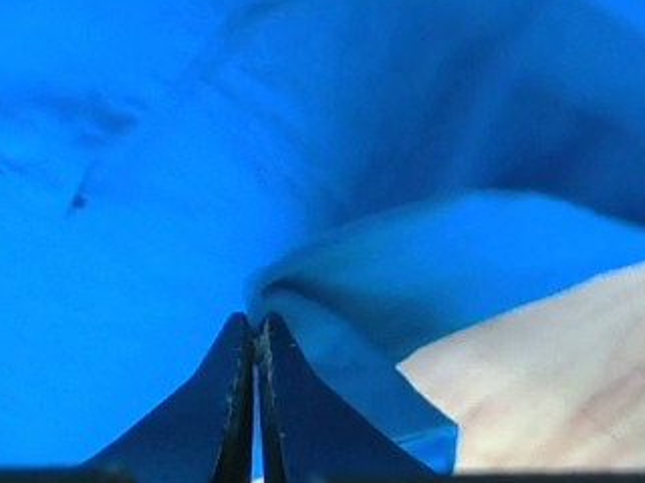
Q1. Straight-line distance, the point at (x=531, y=377) to the point at (x=121, y=282)? [cm] Roughly is fine. Return JSON.
A1. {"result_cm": 16}

Q2. distance from camera to the point at (x=531, y=377)? [cm] Roughly is fine. Return JSON.
A2. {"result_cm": 28}

Q3. Find the distance between the point at (x=121, y=282) and the camera. [cm] Roughly is fine. Return JSON.
A3. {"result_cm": 32}

Q4. Give the 3D distance separating the point at (x=484, y=85) and the point at (x=357, y=19). [cm] Roughly is fine. Return JSON.
A4. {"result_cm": 4}

Q5. Looking at this photo, would you say the point at (x=121, y=395) is nearer to the camera than the point at (x=484, y=85)? Return JSON.
A5. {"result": false}

